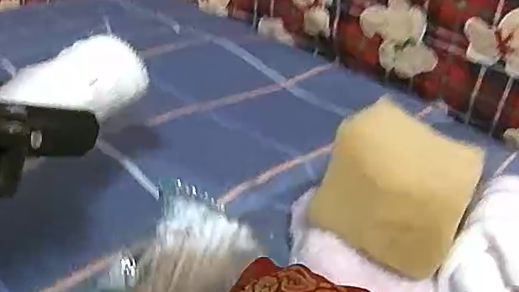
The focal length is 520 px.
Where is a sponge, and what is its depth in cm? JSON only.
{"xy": [396, 189], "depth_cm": 18.3}
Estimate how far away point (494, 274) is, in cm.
19.0
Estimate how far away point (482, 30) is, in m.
0.370
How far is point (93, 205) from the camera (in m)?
0.235
